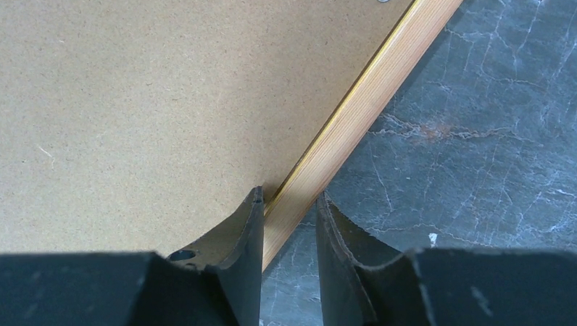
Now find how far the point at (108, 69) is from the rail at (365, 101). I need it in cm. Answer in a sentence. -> Taking depth into account, the rail at (365, 101) and the point at (108, 69) are 12.4 cm apart.
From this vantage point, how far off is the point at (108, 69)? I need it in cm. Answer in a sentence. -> The camera is separated from the point at (108, 69) by 15.1 cm.
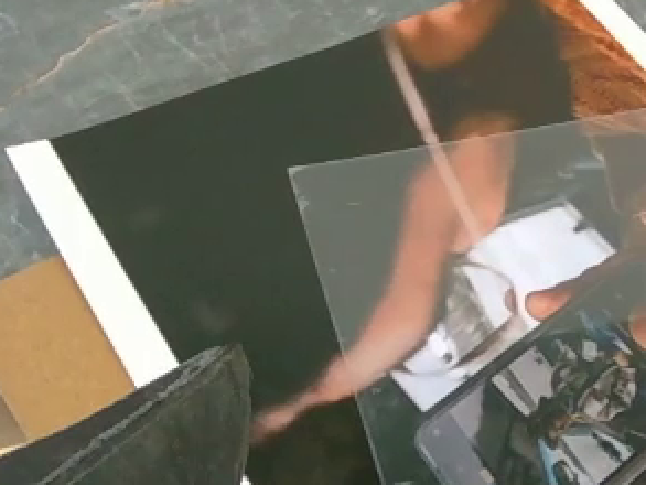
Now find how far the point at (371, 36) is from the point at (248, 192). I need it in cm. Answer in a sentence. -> Taking depth into account, the point at (248, 192) and the point at (371, 36) are 10.8 cm apart.
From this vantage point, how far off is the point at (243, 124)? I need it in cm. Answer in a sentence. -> The camera is separated from the point at (243, 124) by 43.4 cm.
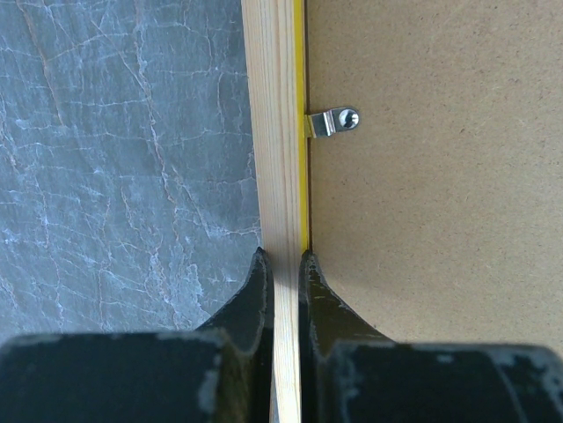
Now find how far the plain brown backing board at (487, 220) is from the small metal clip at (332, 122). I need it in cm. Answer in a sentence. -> Taking depth into account, the small metal clip at (332, 122) and the plain brown backing board at (487, 220) are 6.0 cm apart.
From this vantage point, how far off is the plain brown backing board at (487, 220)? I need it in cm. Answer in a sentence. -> The camera is separated from the plain brown backing board at (487, 220) by 12.1 cm.
